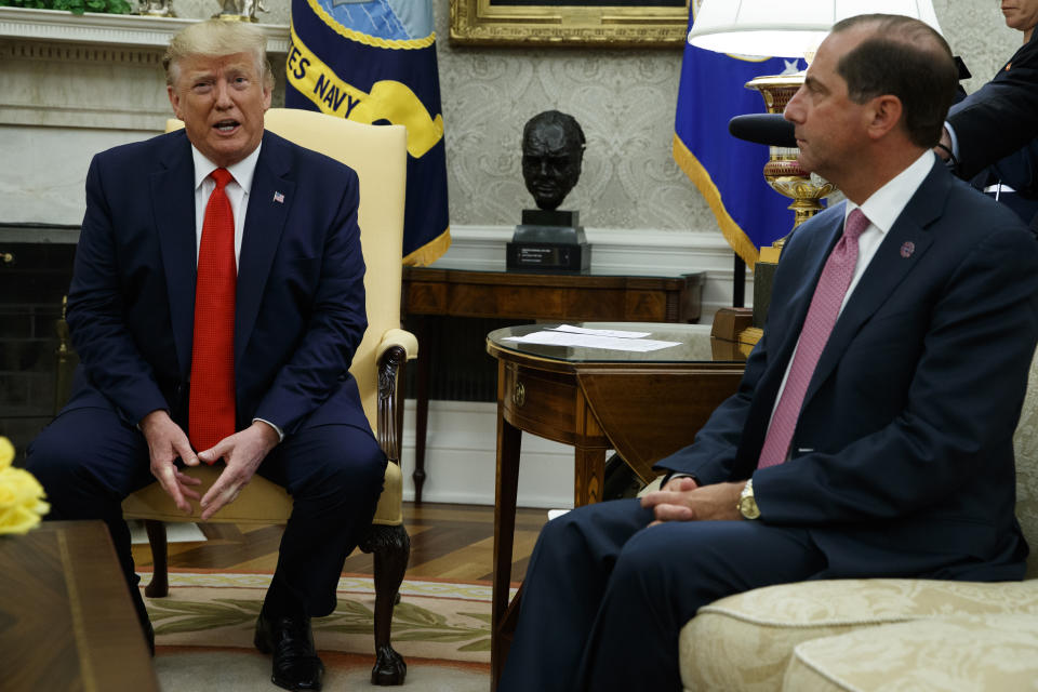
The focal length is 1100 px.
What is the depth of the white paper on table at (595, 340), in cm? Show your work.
Edge pixels: (523, 335), (674, 346)
Actual span across the line of sight ≈ 31.7 cm
Span in the image = √((674 - 523)² + (346 - 335)²) = 151 px
Distance from the camera = focal length × actual span / span in the image = 1100 × 31.7 / 151 = 230.9 cm
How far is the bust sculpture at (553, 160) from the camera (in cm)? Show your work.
Edge pixels: (553, 110), (553, 211)
Actual span across the line of sight ≈ 34.7 cm
Span in the image = 211 - 110 = 101 px
Distance from the camera = focal length × actual span / span in the image = 1100 × 34.7 / 101 = 377.9 cm
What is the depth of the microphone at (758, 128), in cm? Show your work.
Edge pixels: (728, 126), (795, 131)
Actual span across the line of sight ≈ 13.4 cm
Span in the image = √((795 - 728)² + (131 - 126)²) = 67 px
Distance from the camera = focal length × actual span / span in the image = 1100 × 13.4 / 67 = 220.0 cm
